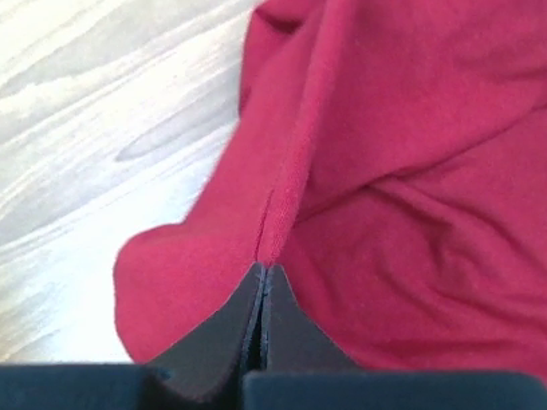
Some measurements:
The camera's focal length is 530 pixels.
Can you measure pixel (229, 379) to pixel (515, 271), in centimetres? About 26.1 cm.
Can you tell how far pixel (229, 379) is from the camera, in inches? About 2.8 in.
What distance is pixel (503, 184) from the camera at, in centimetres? About 29.7 cm.
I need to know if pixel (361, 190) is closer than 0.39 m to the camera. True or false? True.
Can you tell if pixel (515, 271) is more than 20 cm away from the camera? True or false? True.
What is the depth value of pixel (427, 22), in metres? About 0.292 m.
